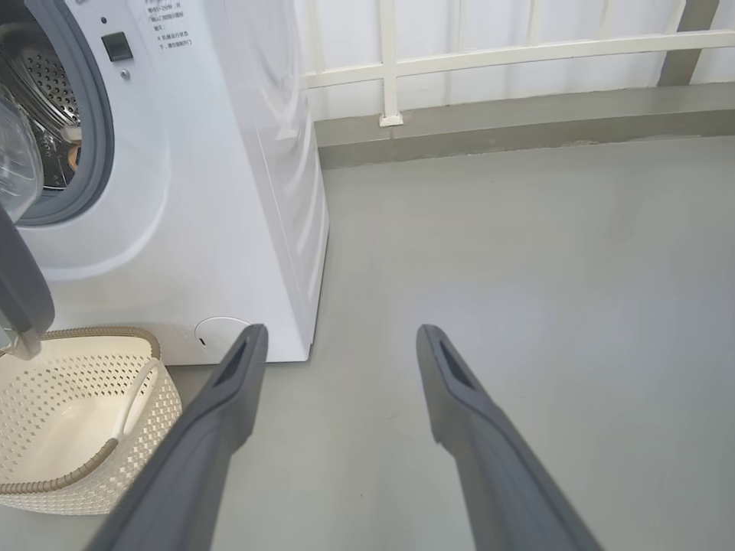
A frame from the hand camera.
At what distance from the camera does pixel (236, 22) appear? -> 32.9 centimeters
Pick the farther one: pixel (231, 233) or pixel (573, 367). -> pixel (573, 367)
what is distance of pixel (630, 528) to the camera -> 38.1 centimeters
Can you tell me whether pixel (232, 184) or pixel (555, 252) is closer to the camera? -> pixel (232, 184)
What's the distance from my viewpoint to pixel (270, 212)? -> 41.0 centimeters
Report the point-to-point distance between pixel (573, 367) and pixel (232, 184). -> 49.7 centimeters
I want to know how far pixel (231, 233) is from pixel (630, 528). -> 50.5 centimeters
